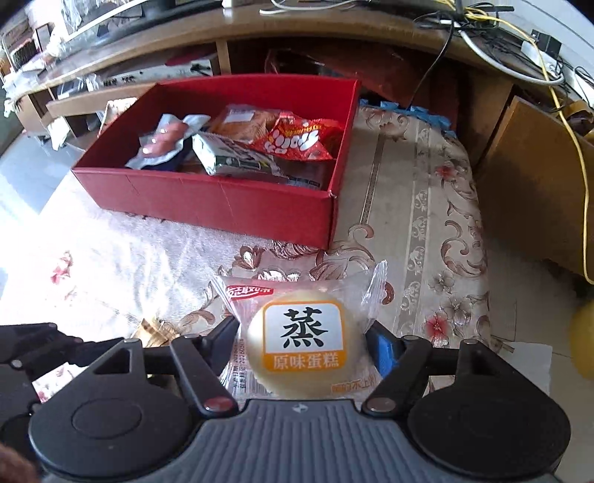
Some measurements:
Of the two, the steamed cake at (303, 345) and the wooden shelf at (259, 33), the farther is the wooden shelf.
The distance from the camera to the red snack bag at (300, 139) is 23.9 centimetres.
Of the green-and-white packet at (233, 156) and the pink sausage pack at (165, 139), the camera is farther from the pink sausage pack.
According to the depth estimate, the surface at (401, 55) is 34.0 centimetres from the camera.
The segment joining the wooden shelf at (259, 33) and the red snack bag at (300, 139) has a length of 18.6 centimetres.
